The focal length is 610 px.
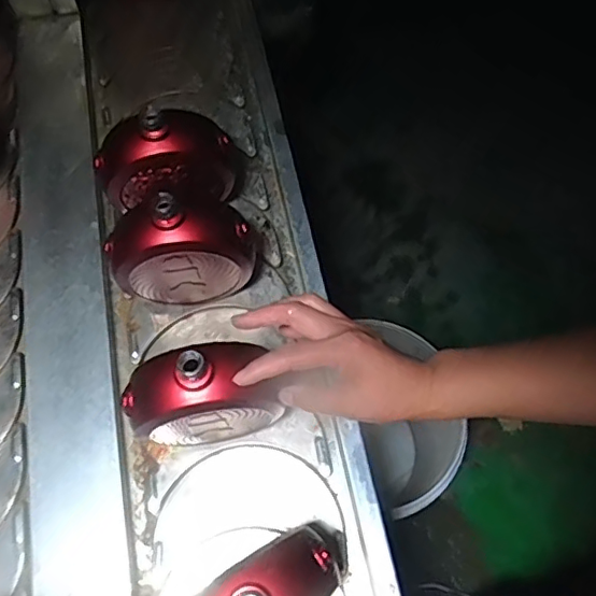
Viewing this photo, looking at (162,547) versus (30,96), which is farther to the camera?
(30,96)

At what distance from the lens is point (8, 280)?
0.669 m

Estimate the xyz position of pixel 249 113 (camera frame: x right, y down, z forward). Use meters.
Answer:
(-0.062, -0.235, 0.772)

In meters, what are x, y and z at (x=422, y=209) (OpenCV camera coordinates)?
(0.296, -0.211, 1.444)

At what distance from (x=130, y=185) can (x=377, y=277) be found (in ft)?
2.884

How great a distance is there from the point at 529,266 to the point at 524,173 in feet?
0.724

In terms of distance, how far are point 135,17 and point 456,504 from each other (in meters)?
1.041

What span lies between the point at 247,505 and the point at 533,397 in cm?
30.0

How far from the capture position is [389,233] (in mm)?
1459

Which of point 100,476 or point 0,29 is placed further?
point 0,29

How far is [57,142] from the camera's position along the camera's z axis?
2.408 feet

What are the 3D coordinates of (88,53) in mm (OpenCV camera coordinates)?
(-276, -323, 800)

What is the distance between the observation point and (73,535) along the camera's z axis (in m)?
0.568

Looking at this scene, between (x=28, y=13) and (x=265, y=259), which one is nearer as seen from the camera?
(x=265, y=259)

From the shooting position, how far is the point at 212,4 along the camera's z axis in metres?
0.815

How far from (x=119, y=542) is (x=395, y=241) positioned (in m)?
1.038

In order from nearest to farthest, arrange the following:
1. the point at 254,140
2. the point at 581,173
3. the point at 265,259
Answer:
the point at 265,259 → the point at 254,140 → the point at 581,173

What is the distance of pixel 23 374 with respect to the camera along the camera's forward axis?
24.59 inches

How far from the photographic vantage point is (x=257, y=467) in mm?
595

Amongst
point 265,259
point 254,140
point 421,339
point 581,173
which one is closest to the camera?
point 265,259

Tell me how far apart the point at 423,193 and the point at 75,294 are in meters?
0.979

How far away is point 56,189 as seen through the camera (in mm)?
704

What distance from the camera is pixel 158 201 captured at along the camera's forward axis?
53.4 centimetres
